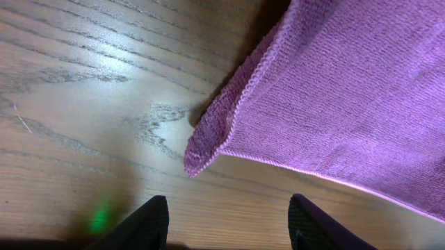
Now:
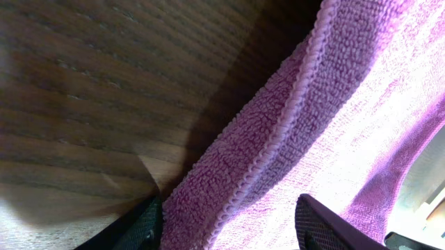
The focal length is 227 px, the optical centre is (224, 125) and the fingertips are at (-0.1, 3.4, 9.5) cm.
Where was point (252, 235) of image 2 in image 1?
[297, 148]
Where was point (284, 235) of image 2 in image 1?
[336, 166]
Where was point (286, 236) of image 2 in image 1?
[340, 169]
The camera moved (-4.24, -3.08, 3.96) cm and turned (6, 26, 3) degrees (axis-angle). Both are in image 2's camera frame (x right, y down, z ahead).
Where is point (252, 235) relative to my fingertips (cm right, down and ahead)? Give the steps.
In image 1: (297, 148)
Lens distortion: small
Without the rotation = (297, 148) rotated by (-6, -26, -3) degrees = (193, 170)
Parallax in y = 170 - 235 = -65 px
Pixels from centre = 170 - 125 = 45 px
Depth = (focal length * move down - pixels from centre * move ahead) / parallax = (227 * (-3.08) - 45 * 3.96) / (-65) = (-699.16 - 178.2) / (-65) = -877.36 / (-65) = 13.5 cm
Right of the camera = (x - centre x) * depth / focal length = (252 - 224) * 13.5 / 227 = 1.7 cm
Down from the camera = (y - centre y) * depth / focal length = (235 - 125) * 13.5 / 227 = 6.5 cm
From the fingertips = (right, down, depth) - fingertips = (1.7, 6.5, 13.5) - (-0.1, 3.4, 9.5) = (1.8, 3.1, 4.0) cm
Between the fingers? no
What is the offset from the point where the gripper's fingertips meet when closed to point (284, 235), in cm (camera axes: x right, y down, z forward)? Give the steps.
In image 1: (336, 166)
Lens distortion: small
Without the rotation = (336, 166) rotated by (-6, -26, -3) degrees = (228, 183)
Parallax in x = 228 - 284 = -56 px
Pixels from centre = 228 - 224 = 4 px
Depth = (focal length * move right - pixels from centre * move ahead) / parallax = (227 * (-4.24) - 4 * 3.96) / (-56) = (-962.48 - 15.84) / (-56) = -978.32 / (-56) = 17.5 cm
Right of the camera = (x - centre x) * depth / focal length = (284 - 224) * 17.5 / 227 = 4.6 cm
Down from the camera = (y - centre y) * depth / focal length = (235 - 125) * 17.5 / 227 = 8.5 cm
From the fingertips = (right, down, depth) - fingertips = (4.6, 8.5, 17.5) - (-0.1, 3.4, 9.5) = (4.7, 5.1, 8.0) cm
Between the fingers? no
